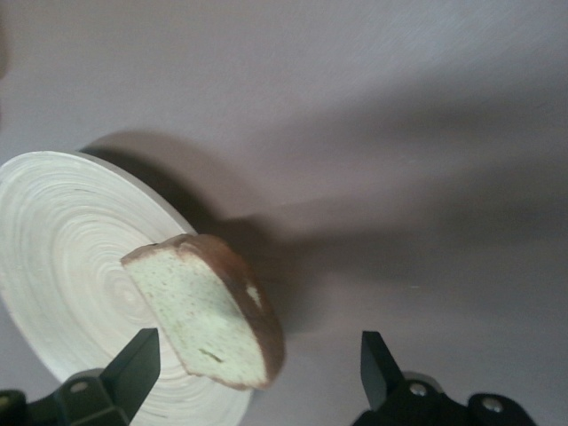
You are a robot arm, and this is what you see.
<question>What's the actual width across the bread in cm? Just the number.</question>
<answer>11.3</answer>
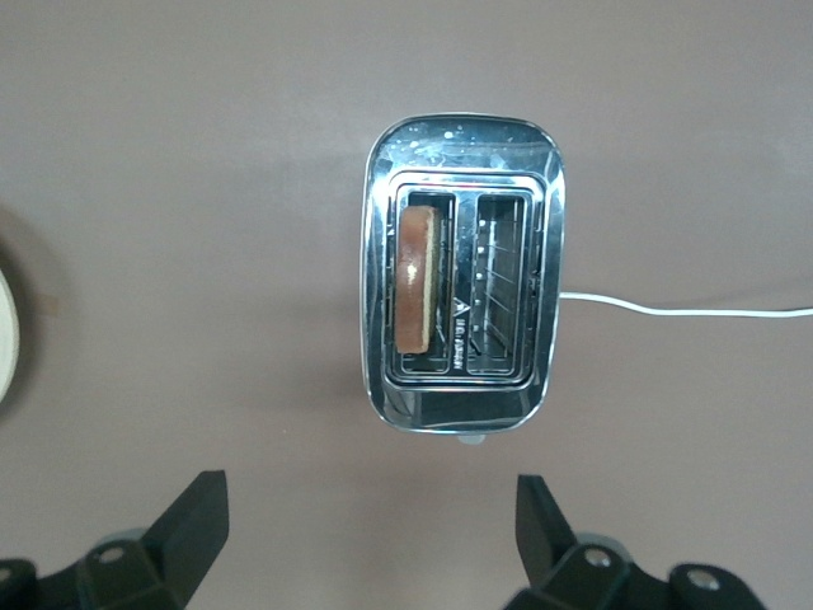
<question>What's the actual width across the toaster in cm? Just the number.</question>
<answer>15.3</answer>
